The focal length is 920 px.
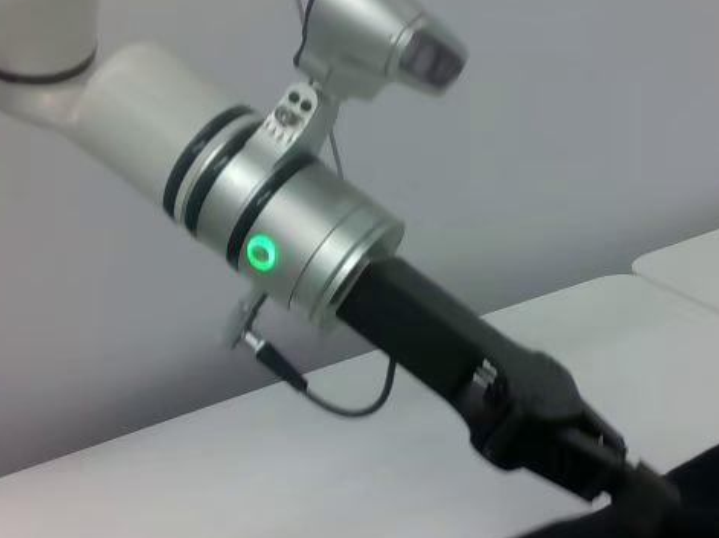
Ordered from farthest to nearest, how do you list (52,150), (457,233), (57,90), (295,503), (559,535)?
(457,233) → (52,150) → (295,503) → (559,535) → (57,90)

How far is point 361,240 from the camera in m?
0.397

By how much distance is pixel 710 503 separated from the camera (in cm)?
47.4

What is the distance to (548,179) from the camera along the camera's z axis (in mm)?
821

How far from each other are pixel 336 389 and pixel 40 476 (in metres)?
0.226

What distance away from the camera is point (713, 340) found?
645mm

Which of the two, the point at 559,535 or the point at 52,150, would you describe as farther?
the point at 52,150

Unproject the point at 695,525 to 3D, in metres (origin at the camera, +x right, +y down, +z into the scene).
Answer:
(0.162, 0.124, 0.448)

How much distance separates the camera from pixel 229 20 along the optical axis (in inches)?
28.21

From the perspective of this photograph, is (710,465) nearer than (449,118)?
Yes

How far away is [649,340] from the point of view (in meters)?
0.668

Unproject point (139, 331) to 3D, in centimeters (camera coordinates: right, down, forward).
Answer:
(-18.1, 5.1, 76.9)

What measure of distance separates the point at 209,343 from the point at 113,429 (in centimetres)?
10.5

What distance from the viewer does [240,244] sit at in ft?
1.330

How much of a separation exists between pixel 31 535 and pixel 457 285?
0.407 meters

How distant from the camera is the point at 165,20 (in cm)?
70.6

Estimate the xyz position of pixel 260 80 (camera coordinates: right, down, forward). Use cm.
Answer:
(-7.9, -15.1, 73.8)

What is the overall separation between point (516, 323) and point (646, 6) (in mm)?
295

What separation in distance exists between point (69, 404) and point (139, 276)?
123 millimetres

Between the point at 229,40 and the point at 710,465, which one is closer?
the point at 710,465

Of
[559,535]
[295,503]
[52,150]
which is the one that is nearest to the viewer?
[559,535]

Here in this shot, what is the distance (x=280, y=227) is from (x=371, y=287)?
47mm

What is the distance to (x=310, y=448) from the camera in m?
0.638
